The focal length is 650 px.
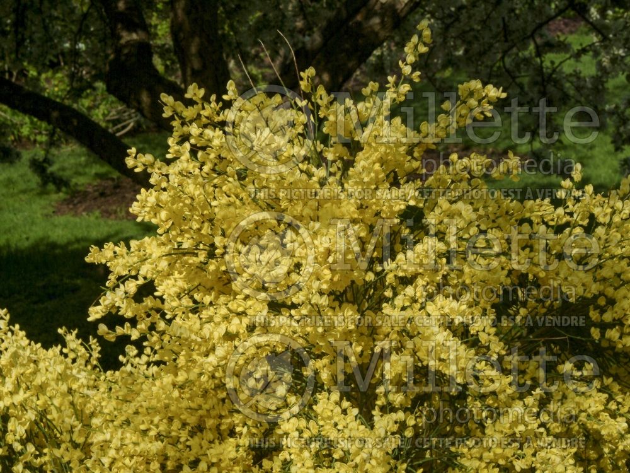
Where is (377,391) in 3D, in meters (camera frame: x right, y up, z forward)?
(0.21, -0.53, 2.22)

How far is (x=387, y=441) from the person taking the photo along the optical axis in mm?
2012

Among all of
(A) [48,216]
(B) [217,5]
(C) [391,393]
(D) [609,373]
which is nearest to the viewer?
(C) [391,393]

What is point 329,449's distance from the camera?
231 centimetres

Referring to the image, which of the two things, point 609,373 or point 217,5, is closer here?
point 609,373

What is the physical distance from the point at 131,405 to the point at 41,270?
5.64 m

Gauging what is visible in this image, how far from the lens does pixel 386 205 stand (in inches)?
91.6

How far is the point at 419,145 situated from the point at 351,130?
27 cm

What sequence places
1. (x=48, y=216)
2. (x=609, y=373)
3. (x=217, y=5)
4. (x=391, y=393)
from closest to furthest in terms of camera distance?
(x=391, y=393), (x=609, y=373), (x=217, y=5), (x=48, y=216)

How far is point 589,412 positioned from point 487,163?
1.00m

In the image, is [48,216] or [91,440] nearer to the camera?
[91,440]

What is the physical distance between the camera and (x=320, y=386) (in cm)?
249

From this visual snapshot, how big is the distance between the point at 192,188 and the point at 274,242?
0.36m

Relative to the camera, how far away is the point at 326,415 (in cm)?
208

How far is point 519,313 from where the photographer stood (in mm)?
2705

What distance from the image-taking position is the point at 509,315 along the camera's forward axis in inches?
118

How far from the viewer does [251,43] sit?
6.50 m

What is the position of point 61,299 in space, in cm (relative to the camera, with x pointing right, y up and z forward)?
(-262, -65, 671)

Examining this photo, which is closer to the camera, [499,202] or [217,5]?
[499,202]

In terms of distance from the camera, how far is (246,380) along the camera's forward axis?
2391mm

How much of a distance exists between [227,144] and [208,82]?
2.25 meters

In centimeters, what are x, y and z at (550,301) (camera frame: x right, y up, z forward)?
(93, -25, 255)

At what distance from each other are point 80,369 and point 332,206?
1.18 m
